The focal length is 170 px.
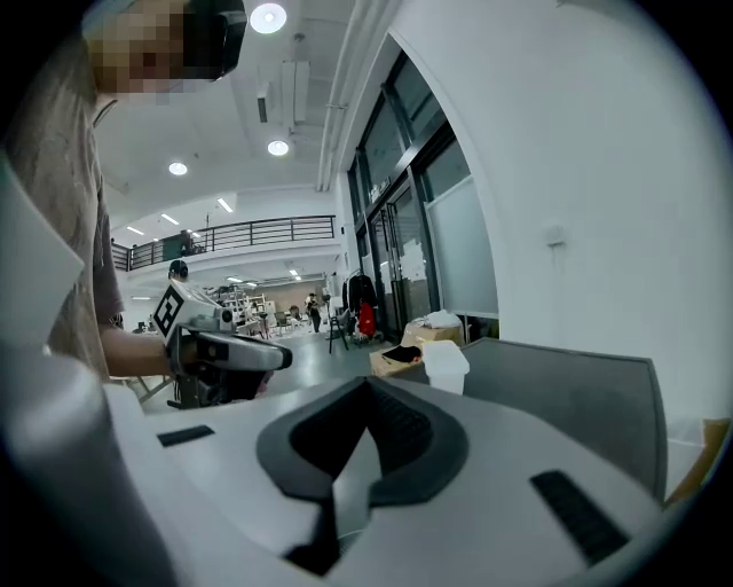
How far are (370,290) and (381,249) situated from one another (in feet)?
2.75

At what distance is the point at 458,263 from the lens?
5.138 feet

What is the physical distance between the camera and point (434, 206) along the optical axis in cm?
175.3

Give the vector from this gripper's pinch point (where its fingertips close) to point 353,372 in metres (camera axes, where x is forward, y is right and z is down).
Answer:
(2.168, -0.176, 1.070)

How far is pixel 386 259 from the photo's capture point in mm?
3127

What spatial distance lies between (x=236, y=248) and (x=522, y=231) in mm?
5968

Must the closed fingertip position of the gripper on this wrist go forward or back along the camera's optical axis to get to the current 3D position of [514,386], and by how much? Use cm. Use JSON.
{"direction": "forward", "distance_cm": 17.6}

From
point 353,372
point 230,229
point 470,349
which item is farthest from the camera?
point 230,229

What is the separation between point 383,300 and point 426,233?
5.902ft

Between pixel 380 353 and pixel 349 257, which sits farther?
pixel 349 257

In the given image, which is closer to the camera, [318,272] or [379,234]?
[379,234]

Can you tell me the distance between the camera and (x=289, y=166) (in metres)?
4.15

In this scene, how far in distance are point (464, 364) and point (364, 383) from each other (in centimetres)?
27.5

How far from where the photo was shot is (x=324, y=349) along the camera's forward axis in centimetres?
344.4

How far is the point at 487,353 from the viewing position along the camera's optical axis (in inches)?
18.72

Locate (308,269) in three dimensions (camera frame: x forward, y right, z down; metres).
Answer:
(5.310, -1.835, -0.678)

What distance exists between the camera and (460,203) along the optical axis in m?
1.40

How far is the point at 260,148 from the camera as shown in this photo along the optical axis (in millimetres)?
3306

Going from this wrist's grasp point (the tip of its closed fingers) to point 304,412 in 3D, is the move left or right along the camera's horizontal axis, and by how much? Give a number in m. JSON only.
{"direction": "left", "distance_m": 0.018}

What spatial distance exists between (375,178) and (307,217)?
106.87 inches

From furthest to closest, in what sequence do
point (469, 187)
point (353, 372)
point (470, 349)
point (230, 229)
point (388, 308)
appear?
point (230, 229), point (388, 308), point (353, 372), point (469, 187), point (470, 349)

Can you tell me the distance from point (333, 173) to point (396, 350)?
17.235 feet

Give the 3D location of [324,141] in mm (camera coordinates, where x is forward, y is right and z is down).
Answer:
(3399, -1023, -3673)

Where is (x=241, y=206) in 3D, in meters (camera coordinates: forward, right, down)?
(4.427, -3.944, -2.658)

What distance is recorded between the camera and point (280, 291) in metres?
5.14

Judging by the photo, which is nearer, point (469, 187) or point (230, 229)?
point (469, 187)

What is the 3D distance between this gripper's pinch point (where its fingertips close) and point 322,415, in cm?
4.5
